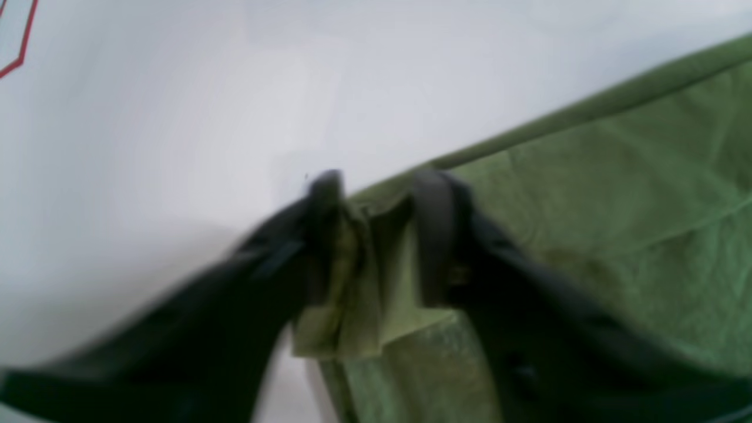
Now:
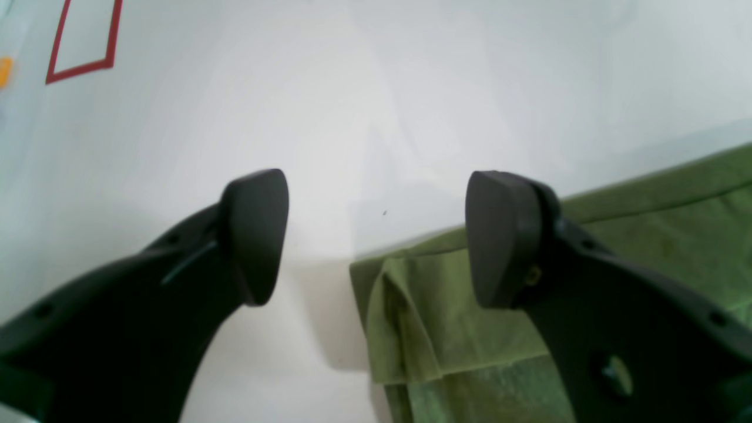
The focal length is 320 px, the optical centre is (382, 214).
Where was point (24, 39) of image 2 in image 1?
out of view
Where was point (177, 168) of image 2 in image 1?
[82, 157]
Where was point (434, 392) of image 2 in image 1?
[374, 361]
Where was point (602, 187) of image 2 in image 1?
[534, 117]
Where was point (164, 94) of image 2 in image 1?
[64, 79]
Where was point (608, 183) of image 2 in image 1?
[539, 111]
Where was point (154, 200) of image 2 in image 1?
[60, 195]
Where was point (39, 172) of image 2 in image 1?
out of view
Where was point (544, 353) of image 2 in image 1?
hidden
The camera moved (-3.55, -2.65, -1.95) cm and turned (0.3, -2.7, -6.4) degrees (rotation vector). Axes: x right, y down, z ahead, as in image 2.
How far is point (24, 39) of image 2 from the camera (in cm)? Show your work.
Match in image 1: out of view, so can't triangulate
Depth ≈ 34.9 cm
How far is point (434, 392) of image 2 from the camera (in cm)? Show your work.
Match in image 1: (374, 361)
Lens distortion: small
Without the rotation = (374, 361) rotated by (-0.3, 2.7, 6.4) degrees = (373, 362)
Disparity in x = 373 - 434 = -61 px
Pixels from centre = 373 - 382 = -9 px
Depth = (focal length × move right - pixels from centre × move ahead) / disparity = (320 × (-3.55) - (-9) × (-1.95)) / (-61) = (-1136 - 17.55) / (-61) = -1153.55 / (-61) = 18.9 cm
